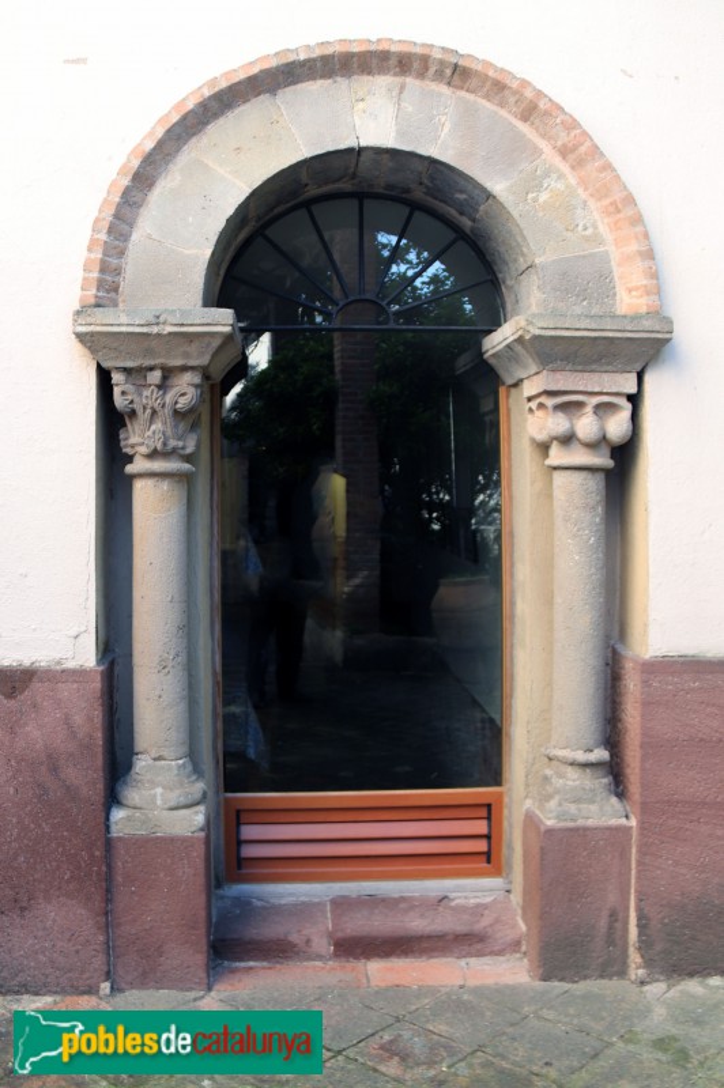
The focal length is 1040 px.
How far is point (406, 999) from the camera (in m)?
4.160
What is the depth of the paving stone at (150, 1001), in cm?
413.3
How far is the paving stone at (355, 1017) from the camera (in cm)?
399.0
